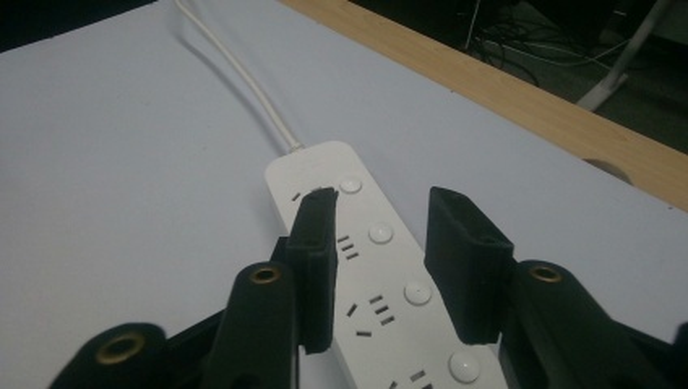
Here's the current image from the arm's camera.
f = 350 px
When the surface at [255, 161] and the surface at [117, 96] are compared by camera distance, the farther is the surface at [117, 96].
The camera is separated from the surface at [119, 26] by 428 mm.
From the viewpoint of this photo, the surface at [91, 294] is 222 mm away.
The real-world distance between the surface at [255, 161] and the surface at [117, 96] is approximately 175 mm.
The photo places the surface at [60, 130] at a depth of 316 mm.
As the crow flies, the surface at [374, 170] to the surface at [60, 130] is 285 mm.
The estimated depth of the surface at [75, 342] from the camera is 205 mm.
